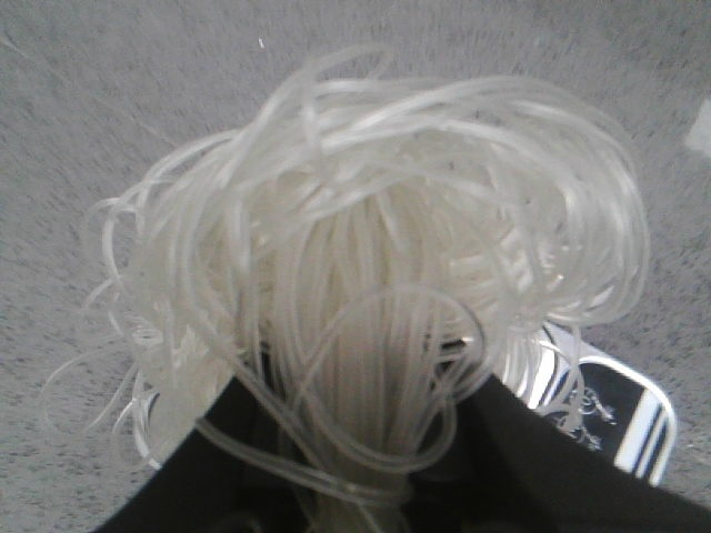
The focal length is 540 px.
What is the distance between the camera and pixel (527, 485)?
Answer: 6.2 centimeters
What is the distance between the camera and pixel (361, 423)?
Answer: 8.9 centimeters
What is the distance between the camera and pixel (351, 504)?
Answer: 7.7 centimeters
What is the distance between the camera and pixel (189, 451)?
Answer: 7.4 centimeters
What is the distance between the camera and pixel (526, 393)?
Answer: 24.0 centimeters
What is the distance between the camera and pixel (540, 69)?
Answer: 33.9 centimeters
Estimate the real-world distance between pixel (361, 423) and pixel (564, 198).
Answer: 8.4 centimeters
